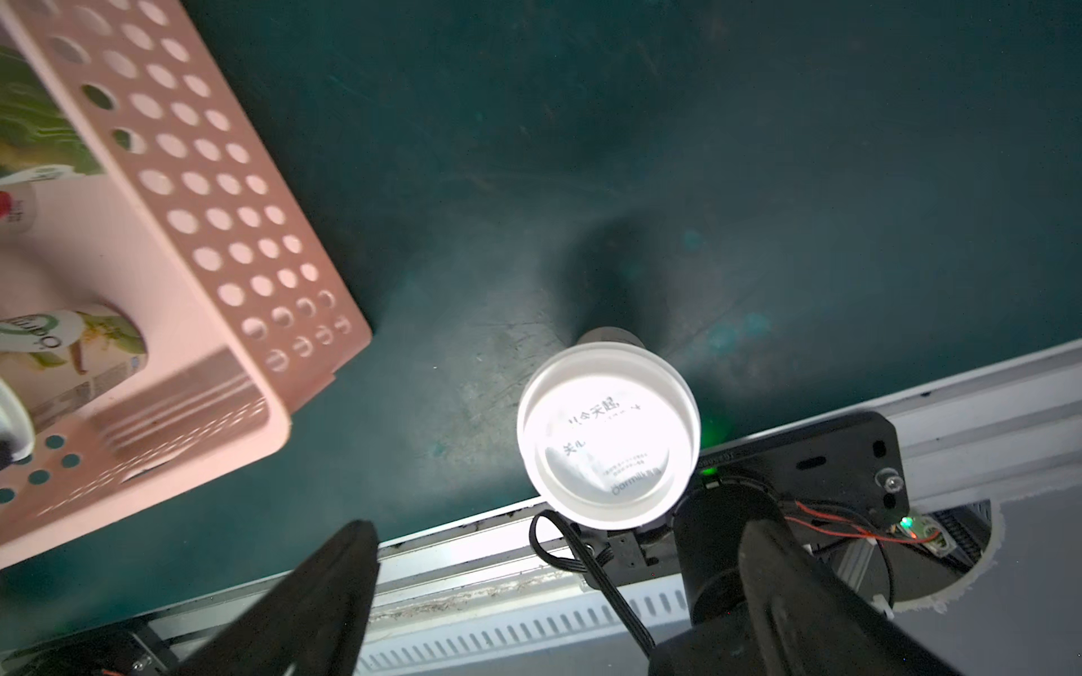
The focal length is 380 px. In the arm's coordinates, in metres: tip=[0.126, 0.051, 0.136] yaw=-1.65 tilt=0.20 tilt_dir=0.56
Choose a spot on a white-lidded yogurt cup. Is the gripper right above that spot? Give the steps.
White-lidded yogurt cup: at (610, 430)
Where the gripper would land: (570, 432)
Error right in the picture ≈ 0.015 m
Error up in the picture ≈ 0.003 m
Picture right, in the arm's axes = (cos(yaw), sin(yaw)) = (cos(-1.65), sin(-1.65)) = (-0.079, -0.997)
Picture up, in the arm's axes = (-sin(yaw), cos(yaw)) = (0.997, -0.079)
Move = error right · picture right + error up · picture up = 0.015 · (-0.079, -0.997) + 0.003 · (0.997, -0.079) = (0.002, -0.015) m
New position = tip + move = (0.126, 0.051) + (0.002, -0.015) = (0.128, 0.036) m
Distance to move = √(0.002² + (-0.015)²) = 0.015 m
Lined up (within 0.02 m)? 0.015 < 0.02, so yes
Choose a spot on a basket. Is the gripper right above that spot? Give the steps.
Basket: at (182, 235)
Where the gripper would land: (570, 432)
Error right in the picture ≈ -0.141 m
Error up in the picture ≈ 0.065 m
Picture right, in the arm's axes = (cos(yaw), sin(yaw)) = (cos(-1.65), sin(-1.65)) = (-0.079, -0.997)
Picture up, in the arm's axes = (-sin(yaw), cos(yaw)) = (0.997, -0.079)
Move = error right · picture right + error up · picture up = -0.141 · (-0.079, -0.997) + 0.065 · (0.997, -0.079) = (0.076, 0.135) m
New position = tip + move = (0.126, 0.051) + (0.076, 0.135) = (0.202, 0.186) m
Distance to move = √(0.076² + 0.135²) = 0.155 m
Lined up (within 0.02 m)? 0.155 ≥ 0.02, so no
